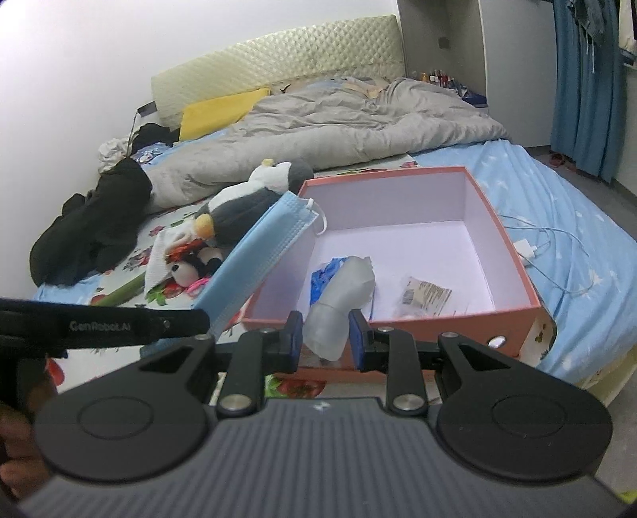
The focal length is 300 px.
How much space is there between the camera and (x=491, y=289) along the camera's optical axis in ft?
1.26

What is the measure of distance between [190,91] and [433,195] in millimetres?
1974

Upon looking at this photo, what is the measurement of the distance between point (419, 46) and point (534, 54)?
0.87 meters

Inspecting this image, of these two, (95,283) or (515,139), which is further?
(515,139)

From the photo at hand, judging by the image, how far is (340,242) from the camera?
1.890ft

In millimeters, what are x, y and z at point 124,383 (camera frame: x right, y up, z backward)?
(-48, -33, -53)

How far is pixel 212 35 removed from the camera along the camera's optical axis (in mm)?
1614

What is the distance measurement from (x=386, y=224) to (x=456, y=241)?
146 mm

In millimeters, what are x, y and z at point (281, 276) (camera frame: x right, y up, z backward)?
(-59, -42, -413)

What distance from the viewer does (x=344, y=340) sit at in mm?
150

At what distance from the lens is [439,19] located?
1.58 metres

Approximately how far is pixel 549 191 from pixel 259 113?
1.20m

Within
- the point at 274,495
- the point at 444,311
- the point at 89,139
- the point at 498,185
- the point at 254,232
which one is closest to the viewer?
the point at 274,495

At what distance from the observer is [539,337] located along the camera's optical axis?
278 millimetres

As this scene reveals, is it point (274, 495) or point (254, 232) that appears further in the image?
point (254, 232)

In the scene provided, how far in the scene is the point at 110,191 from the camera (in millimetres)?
696

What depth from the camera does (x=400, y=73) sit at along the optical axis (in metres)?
1.81
